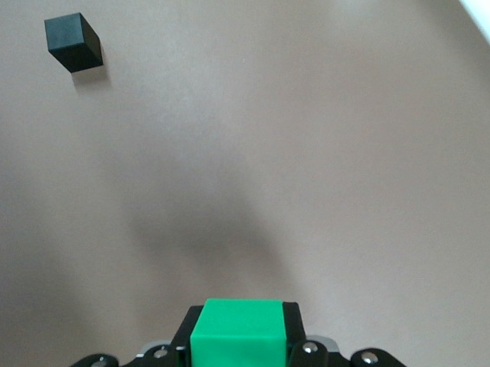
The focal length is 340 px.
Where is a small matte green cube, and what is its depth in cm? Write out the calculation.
Pixel: (239, 336)
Edge pixels: (191, 352), (285, 352)
Apparent span = 285 − 191 = 94 px
Real span ≈ 3.3 cm
Distance = focal length × real span ÷ apparent span = 340 × 3.3 ÷ 94 = 11.9 cm
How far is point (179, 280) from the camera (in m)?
0.291
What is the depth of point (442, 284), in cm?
28.2
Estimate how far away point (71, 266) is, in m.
0.297
